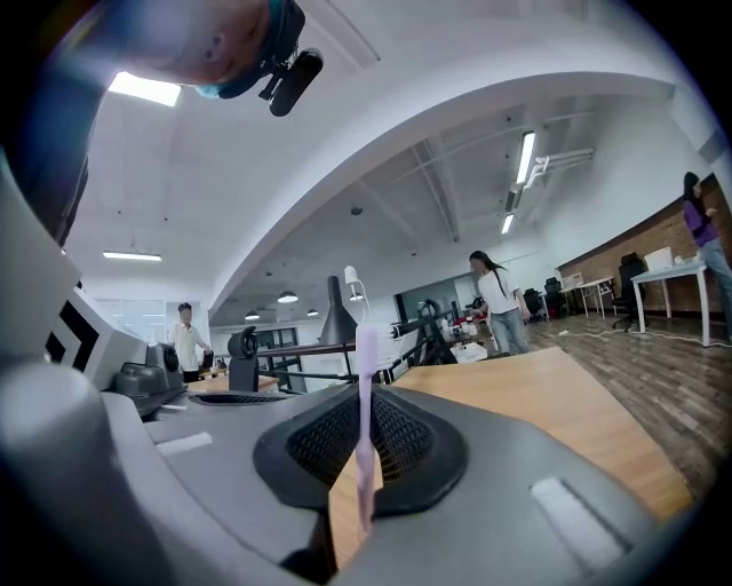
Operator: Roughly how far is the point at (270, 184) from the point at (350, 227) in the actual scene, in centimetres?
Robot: 222.0 cm
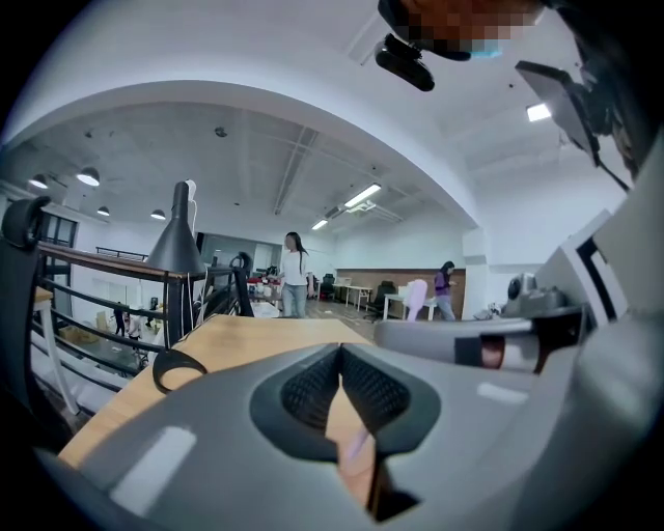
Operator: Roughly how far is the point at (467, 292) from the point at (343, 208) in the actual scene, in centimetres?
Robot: 317.3 cm
